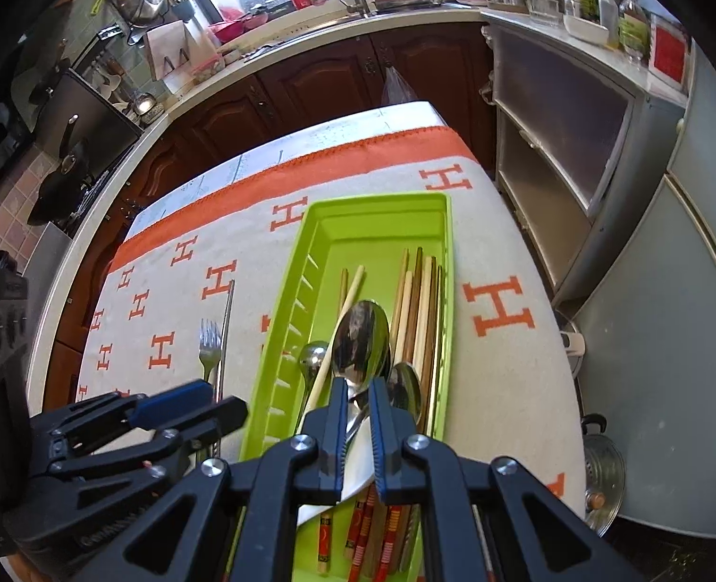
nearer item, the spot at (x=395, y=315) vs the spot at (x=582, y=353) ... the spot at (x=395, y=315)
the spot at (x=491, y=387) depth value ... 0.172 meters
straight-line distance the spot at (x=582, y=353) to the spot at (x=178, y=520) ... 0.830 meters
